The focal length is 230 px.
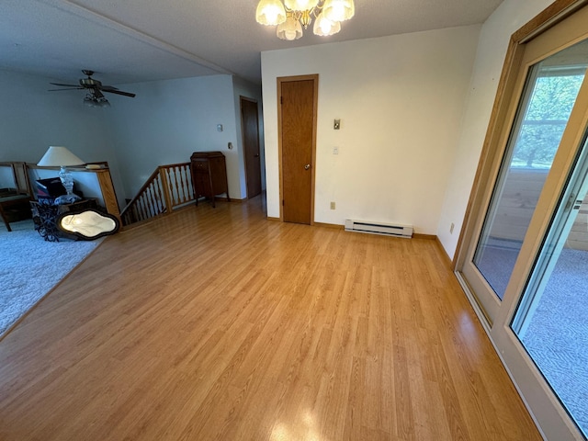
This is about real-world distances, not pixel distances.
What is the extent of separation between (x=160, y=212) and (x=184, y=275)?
2.88 m

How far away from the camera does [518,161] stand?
5.64 ft

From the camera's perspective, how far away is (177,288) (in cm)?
215

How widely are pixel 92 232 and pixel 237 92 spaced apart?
3.47m

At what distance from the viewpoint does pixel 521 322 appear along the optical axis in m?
1.40

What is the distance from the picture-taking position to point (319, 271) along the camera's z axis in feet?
7.99

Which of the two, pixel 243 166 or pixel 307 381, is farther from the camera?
pixel 243 166

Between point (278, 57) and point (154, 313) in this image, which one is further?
point (278, 57)

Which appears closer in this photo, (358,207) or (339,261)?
(339,261)

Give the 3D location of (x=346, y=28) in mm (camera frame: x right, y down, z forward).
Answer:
(574, -2093, 2473)

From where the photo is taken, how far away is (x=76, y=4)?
6.64ft

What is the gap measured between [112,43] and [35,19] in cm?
70

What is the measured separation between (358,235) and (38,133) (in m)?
6.37

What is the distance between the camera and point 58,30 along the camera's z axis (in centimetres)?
249

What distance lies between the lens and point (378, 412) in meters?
1.16

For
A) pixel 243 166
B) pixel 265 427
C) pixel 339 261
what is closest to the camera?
pixel 265 427

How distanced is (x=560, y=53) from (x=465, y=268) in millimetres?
1746

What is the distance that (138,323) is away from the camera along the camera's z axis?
173 cm

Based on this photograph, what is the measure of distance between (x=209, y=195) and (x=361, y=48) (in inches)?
139

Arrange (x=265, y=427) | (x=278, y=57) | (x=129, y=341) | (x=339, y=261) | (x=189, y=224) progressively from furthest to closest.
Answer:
(x=189, y=224)
(x=278, y=57)
(x=339, y=261)
(x=129, y=341)
(x=265, y=427)

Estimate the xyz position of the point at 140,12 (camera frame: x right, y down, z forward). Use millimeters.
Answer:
(-1474, -1993, 2178)

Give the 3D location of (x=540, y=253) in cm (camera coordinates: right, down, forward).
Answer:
(140, 18, 129)

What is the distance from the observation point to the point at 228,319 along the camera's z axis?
178cm
